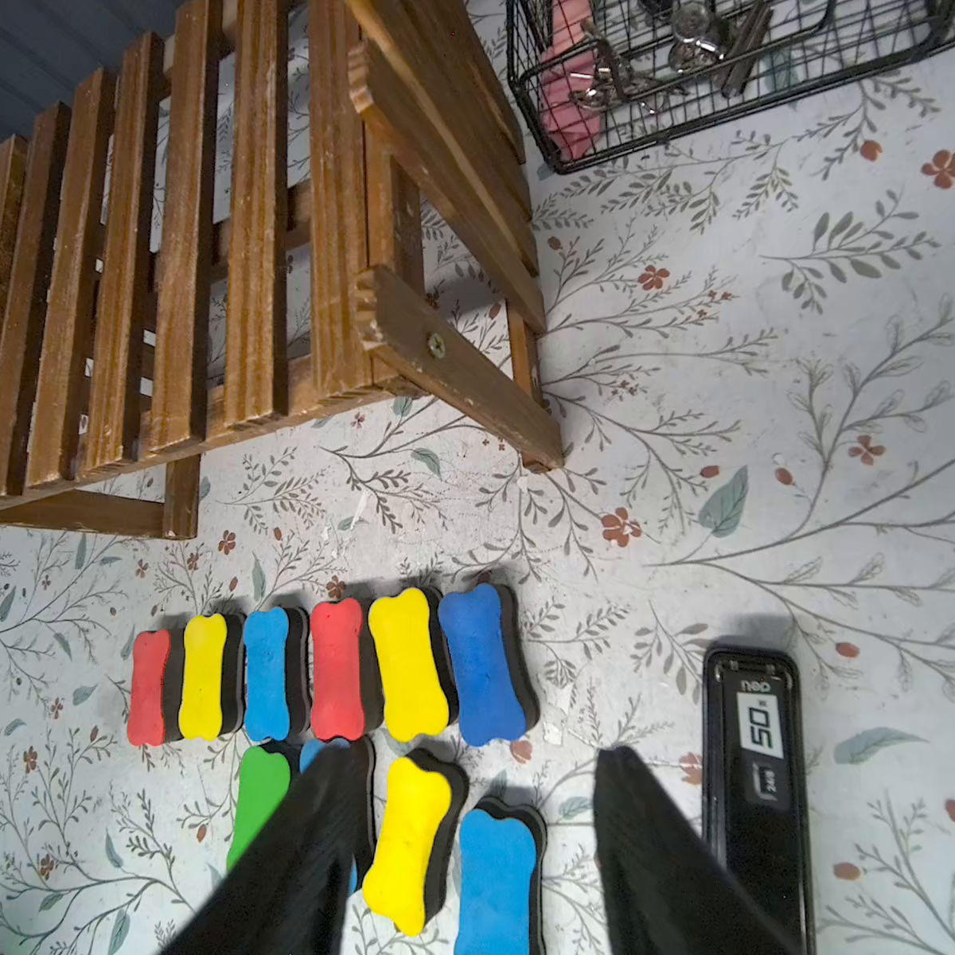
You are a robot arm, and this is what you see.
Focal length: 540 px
Measured along the approach axis, the fingertips are short of the red eraser near (150, 648) by 221 millimetres.
Checking the blue eraser near (500, 711) against the yellow eraser near (400, 614), the one nearer my gripper is the blue eraser.
The off-center distance of the red eraser near (150, 648) from the gripper centerline is 234 millimetres left.
